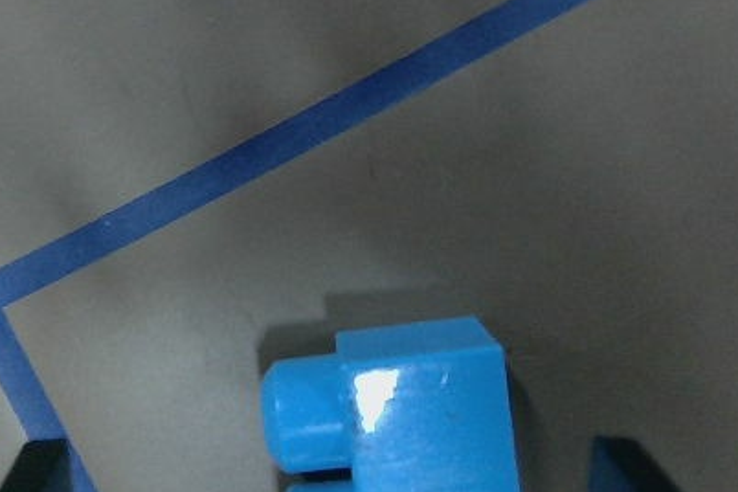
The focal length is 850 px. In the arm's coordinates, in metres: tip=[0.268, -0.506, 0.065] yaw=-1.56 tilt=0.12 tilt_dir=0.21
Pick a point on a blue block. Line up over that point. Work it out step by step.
Blue block: at (404, 408)
Spot straight below the gripper: (328, 402)
Gap right in the picture ≈ 0.017 m
Gap up in the picture ≈ 0.000 m
Picture right, in the arm's axes = (cos(yaw), sin(yaw)) = (cos(-1.56), sin(-1.56)) = (0.011, -1.000)
Picture up, in the arm's axes = (-sin(yaw), cos(yaw)) = (1.000, 0.011)
Move = gap right × picture right + gap up × picture up = 0.017 × (0.011, -1.000) + 0.000 × (1.000, 0.011) = (0.000, -0.017) m
Target = tip + move = (0.268, -0.506) + (0.000, -0.017) = (0.268, -0.523) m
Distance to move = √(0.000² + (-0.017)²) = 0.017 m
Lined up to begin with (within 0.02 m)? 0.017 < 0.02, so yes
